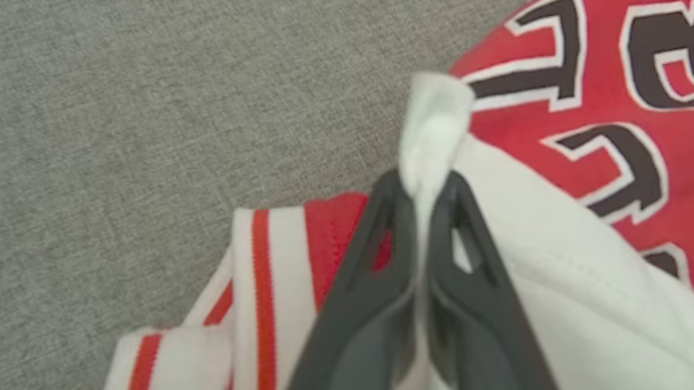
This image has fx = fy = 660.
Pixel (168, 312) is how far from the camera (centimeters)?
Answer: 15.7 cm
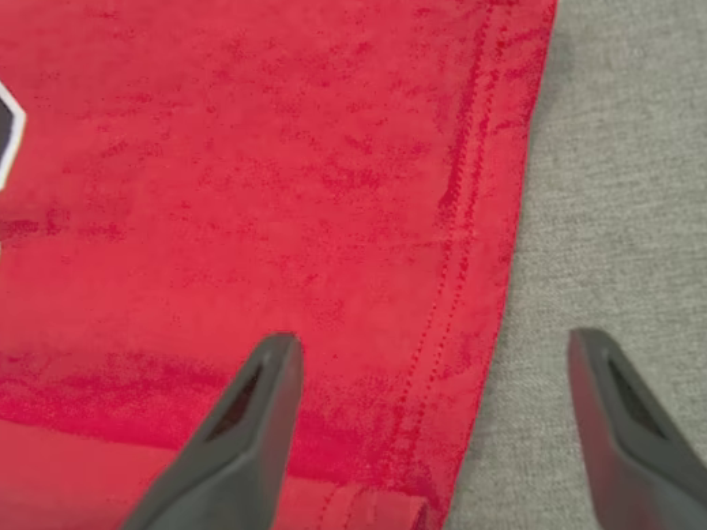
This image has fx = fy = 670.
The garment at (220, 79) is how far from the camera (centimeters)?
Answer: 19.2 cm
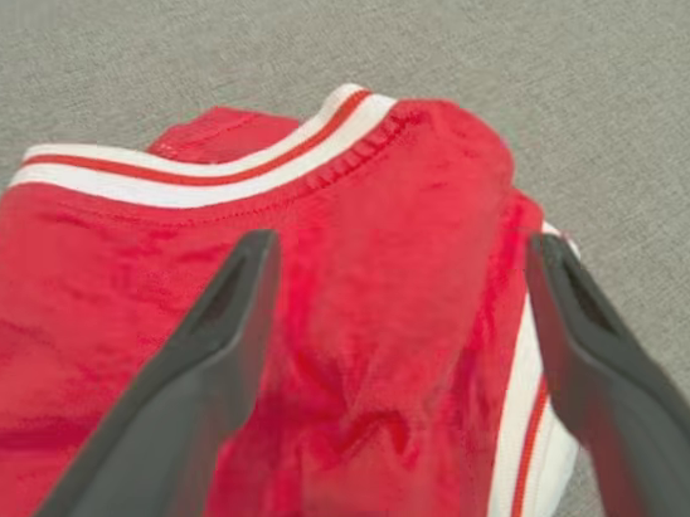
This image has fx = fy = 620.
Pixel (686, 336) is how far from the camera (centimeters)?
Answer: 24.5 cm
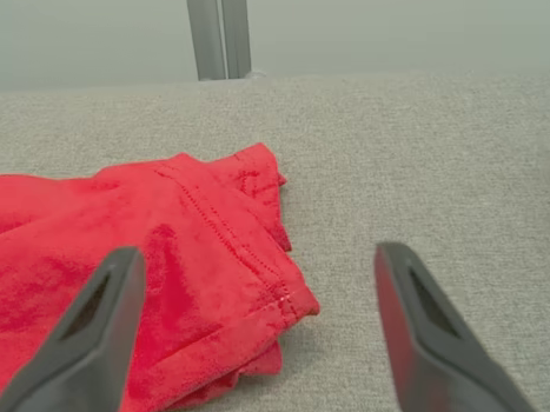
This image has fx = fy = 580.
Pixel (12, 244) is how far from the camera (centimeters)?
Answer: 23.2 cm
